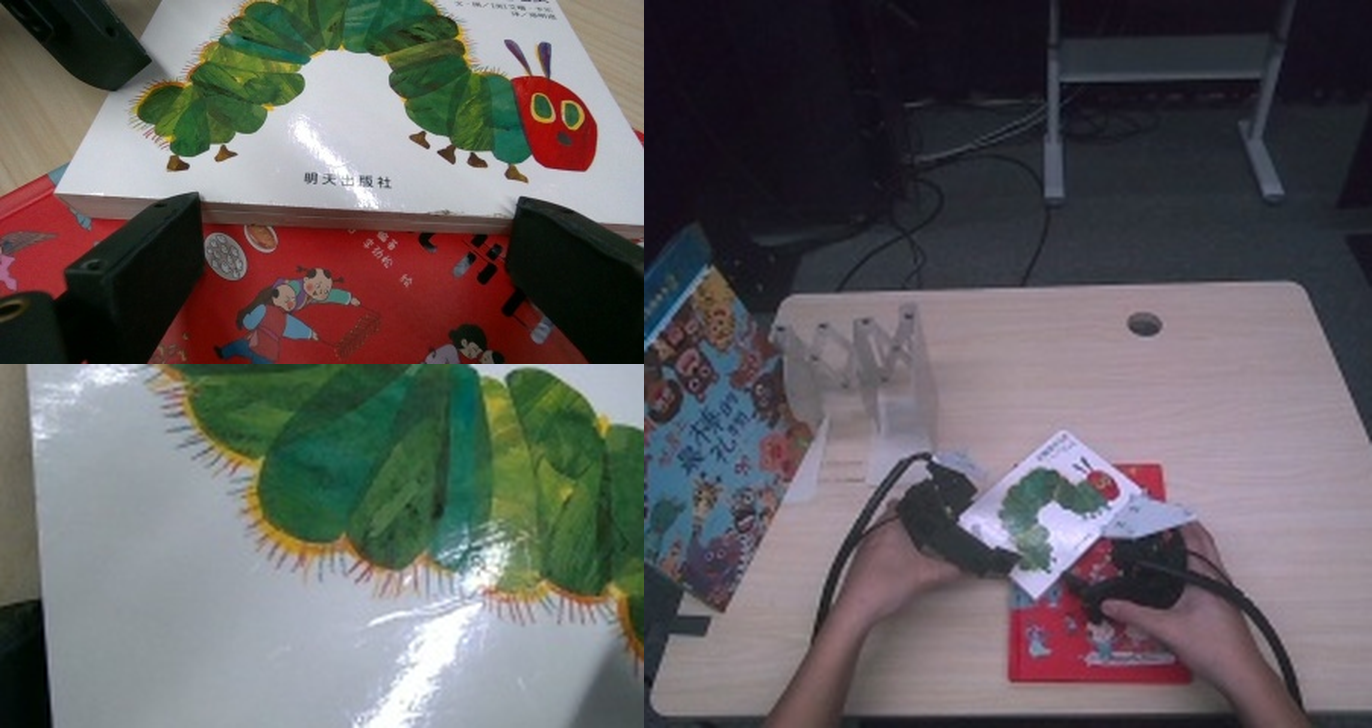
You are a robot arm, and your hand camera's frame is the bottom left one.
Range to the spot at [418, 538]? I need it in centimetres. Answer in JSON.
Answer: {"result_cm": 9.4}
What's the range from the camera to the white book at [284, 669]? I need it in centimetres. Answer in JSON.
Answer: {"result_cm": 8.2}
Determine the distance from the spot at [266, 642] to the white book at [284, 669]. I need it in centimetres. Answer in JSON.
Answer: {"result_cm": 0.4}
